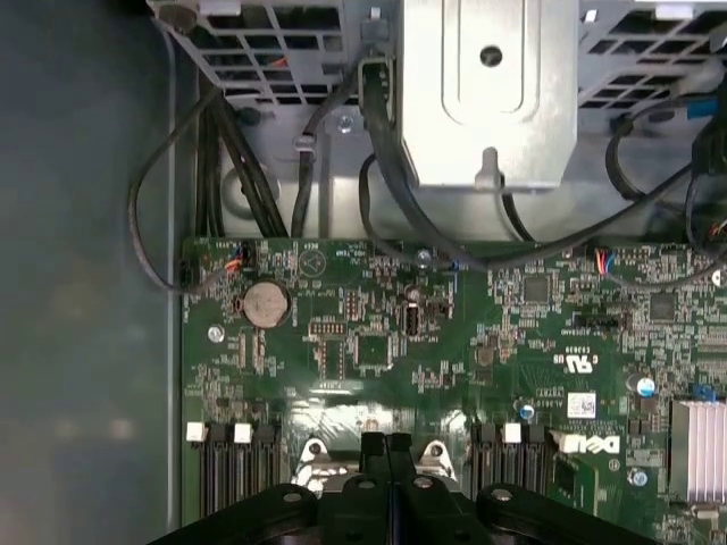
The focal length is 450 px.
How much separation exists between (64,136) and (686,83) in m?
0.223

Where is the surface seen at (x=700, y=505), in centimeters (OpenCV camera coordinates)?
(15.6, 10.5, 20.6)

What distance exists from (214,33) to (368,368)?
5.71 inches

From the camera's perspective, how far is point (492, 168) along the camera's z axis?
0.124 m

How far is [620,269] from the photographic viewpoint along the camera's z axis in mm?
204

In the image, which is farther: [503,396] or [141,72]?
[503,396]

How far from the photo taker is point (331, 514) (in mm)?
97

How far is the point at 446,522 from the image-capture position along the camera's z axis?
91 millimetres

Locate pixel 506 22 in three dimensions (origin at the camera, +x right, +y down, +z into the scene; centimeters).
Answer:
(4.0, -7.0, 12.2)

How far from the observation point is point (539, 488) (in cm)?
20.1

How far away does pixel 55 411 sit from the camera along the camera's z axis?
125 mm

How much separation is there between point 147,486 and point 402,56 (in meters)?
0.186

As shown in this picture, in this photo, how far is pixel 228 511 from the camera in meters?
0.099

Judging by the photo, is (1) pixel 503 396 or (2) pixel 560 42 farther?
(1) pixel 503 396

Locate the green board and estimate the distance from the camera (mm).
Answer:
[374,341], 206 mm

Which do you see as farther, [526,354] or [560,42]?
[526,354]

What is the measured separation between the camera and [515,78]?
12.2 cm

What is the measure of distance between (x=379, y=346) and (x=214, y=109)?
0.133 metres
